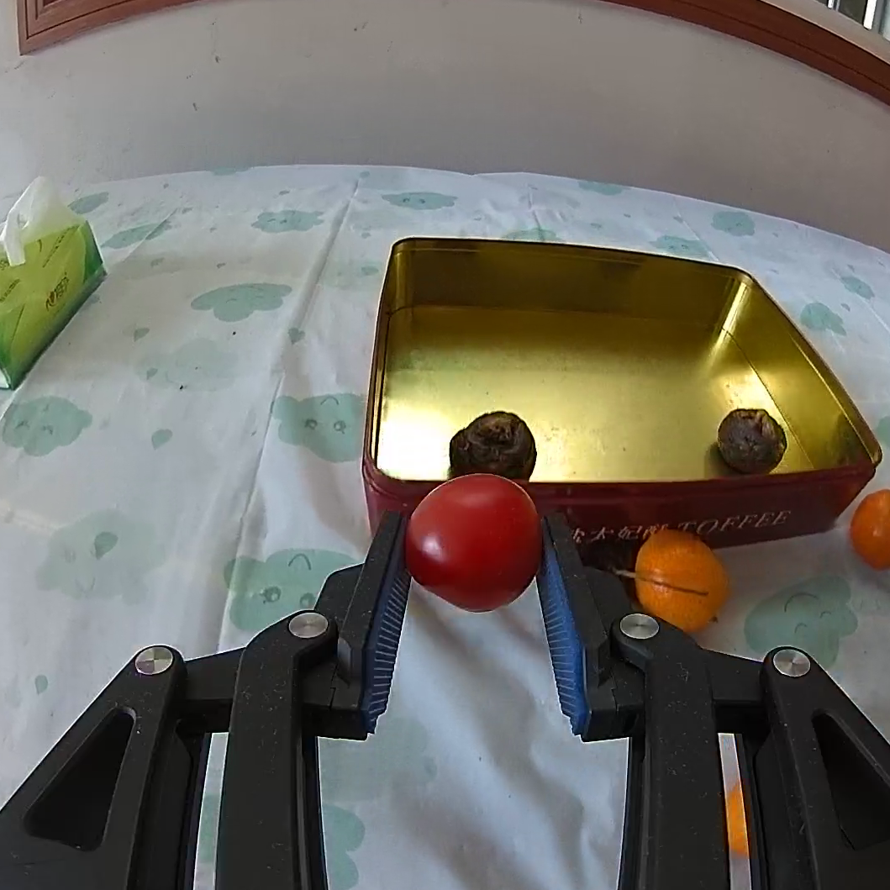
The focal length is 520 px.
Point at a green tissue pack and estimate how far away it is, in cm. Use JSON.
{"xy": [36, 265], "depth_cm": 25.2}
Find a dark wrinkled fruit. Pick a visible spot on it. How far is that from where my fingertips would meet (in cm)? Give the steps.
Where the fingertips would meet: at (470, 527), depth ≈ 13.1 cm
Dark wrinkled fruit: at (493, 444), depth ≈ 21.5 cm
Forward = object depth − fingertip depth = 21.5 − 13.1 = 8.4 cm
Right of the fingertips ≈ 1.0 cm
Down from the fingertips ≈ -1.3 cm
Straight-line distance = √(forward² + right² + down²) = √(8.4² + 1.0² + (-1.3)²) = 8.6 cm
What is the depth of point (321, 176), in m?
0.486
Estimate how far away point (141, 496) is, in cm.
19.9
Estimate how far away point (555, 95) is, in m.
0.572
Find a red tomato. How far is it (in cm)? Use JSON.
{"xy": [475, 534], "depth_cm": 10.3}
